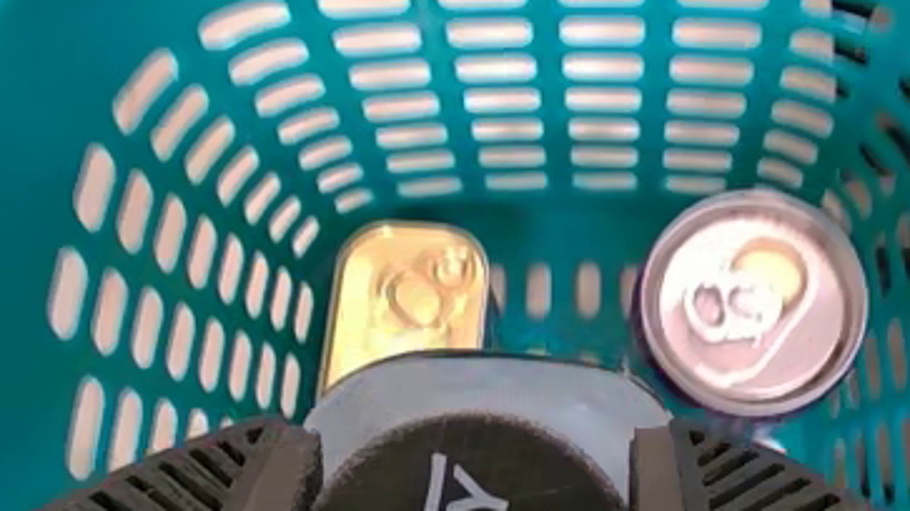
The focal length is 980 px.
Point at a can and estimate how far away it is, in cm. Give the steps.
Position in the image: (753, 286)
Opposite edges: (645, 264), (858, 344)
Apparent size = sqrt((858 - 645)^2 + (344 - 264)^2) = 228 px
True size ≈ 5.5 cm
Depth = focal length * true size / apparent size = 980 * 5.5 / 228 = 23.6 cm
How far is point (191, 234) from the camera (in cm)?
31.1
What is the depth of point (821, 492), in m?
0.105
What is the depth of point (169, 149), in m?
0.296
